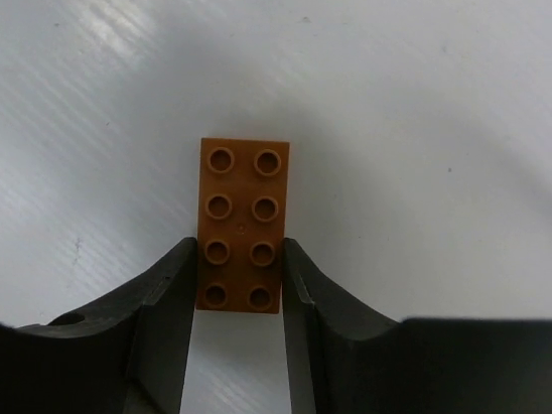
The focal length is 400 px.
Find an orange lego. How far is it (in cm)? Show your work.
Pixel: (244, 172)
Endpoints: (236, 310), (245, 140)
Size in pixels = sqrt((245 - 236)^2 + (310 - 140)^2) = 170 px
Real size ≈ 6.0 cm
Distance from the camera = focal length * real size / size in pixels = 400 * 6.0 / 170 = 14.1 cm
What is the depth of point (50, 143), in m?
0.145
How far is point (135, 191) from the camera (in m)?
0.148
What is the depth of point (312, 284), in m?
0.098
